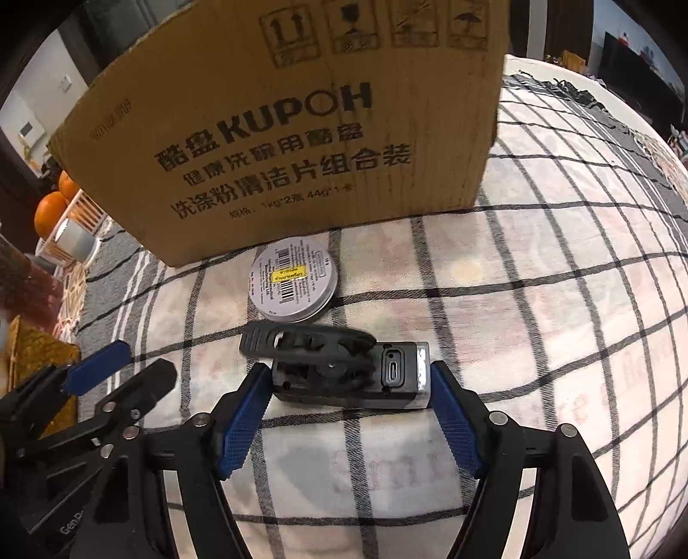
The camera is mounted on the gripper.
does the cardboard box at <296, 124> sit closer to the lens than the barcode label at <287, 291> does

Yep

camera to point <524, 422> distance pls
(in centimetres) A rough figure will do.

10 cm or so.

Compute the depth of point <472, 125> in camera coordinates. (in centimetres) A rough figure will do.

Point <472, 125> sits about 9 cm away.

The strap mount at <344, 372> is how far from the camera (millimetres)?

The depth is 105 mm.

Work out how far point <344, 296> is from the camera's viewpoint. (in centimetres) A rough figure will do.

Its depth is about 15 cm.

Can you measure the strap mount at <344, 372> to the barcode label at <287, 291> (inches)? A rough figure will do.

approx 2 in

